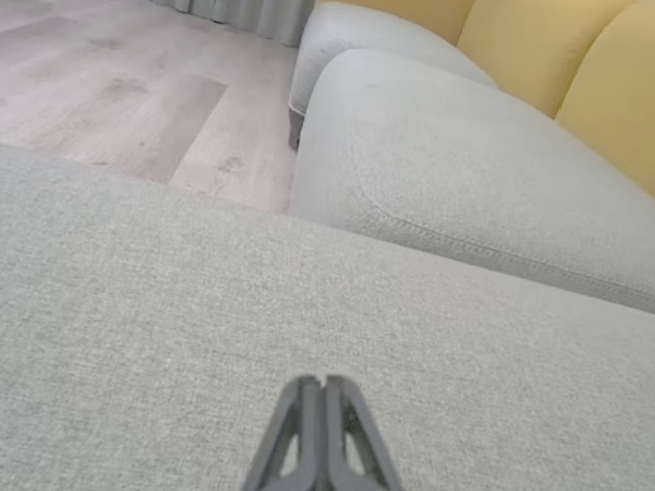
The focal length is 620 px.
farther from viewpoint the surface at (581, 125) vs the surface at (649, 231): the surface at (581, 125)
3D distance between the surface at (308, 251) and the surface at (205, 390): 15.6 centimetres
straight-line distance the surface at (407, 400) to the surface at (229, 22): 358.3 centimetres
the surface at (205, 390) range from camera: 22.1 centimetres
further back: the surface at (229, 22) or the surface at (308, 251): the surface at (229, 22)
